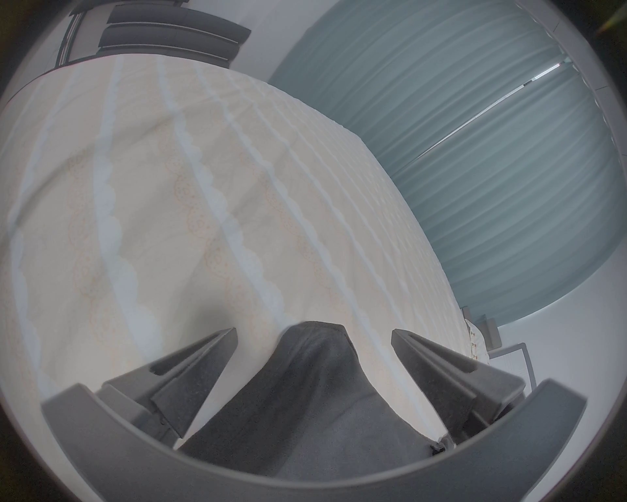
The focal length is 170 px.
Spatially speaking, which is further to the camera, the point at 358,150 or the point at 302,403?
the point at 358,150

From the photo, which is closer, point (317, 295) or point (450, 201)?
point (317, 295)

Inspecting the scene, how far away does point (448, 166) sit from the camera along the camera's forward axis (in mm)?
931

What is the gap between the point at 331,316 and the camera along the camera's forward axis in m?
0.147

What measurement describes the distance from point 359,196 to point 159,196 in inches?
12.87

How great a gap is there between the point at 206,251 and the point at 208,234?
0.042 feet

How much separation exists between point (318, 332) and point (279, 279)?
0.051 m

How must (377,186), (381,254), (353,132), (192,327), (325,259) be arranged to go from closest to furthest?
(192,327) → (325,259) → (381,254) → (377,186) → (353,132)

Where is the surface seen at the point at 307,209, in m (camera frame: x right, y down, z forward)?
(-0.006, -0.047, 0.192)

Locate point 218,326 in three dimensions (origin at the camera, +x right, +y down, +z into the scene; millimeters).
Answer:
(-55, 44, 86)

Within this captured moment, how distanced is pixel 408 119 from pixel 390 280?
138.5 centimetres

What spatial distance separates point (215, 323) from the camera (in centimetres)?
8.6

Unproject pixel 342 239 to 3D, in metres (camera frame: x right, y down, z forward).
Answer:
(0.038, -0.015, 0.215)

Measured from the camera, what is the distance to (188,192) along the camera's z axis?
0.105m

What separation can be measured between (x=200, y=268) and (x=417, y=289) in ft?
1.347

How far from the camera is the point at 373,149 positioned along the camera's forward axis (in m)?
1.193

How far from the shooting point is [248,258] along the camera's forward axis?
119 millimetres

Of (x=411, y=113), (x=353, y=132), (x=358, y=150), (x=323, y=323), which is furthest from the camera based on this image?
(x=353, y=132)

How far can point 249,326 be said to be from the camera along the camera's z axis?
3.88 inches

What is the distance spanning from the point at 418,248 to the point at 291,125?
0.542 metres

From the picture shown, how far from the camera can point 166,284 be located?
7.6cm

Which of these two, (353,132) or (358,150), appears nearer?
(358,150)

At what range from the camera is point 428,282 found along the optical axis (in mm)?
455
